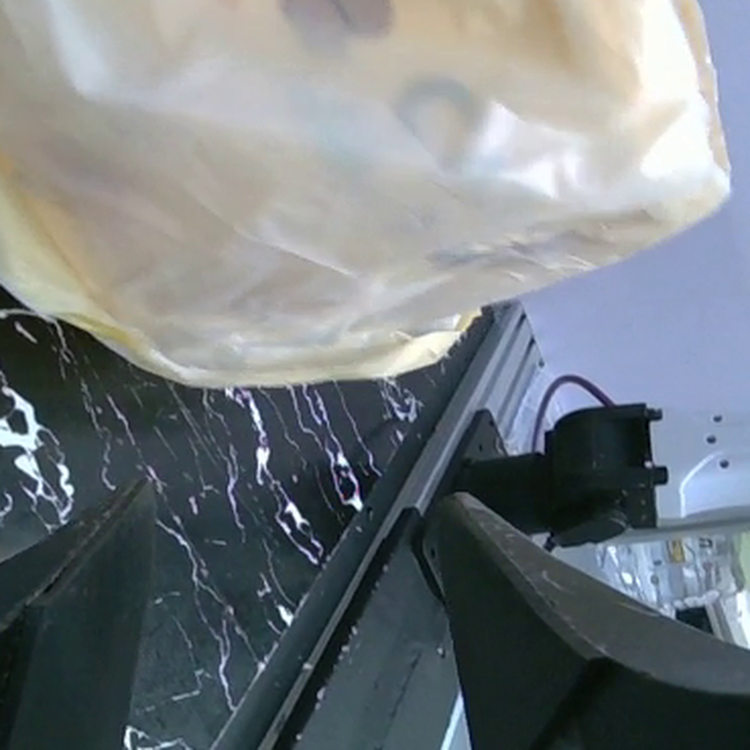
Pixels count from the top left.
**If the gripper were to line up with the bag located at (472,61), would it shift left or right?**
right

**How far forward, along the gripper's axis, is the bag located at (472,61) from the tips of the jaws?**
~125 mm

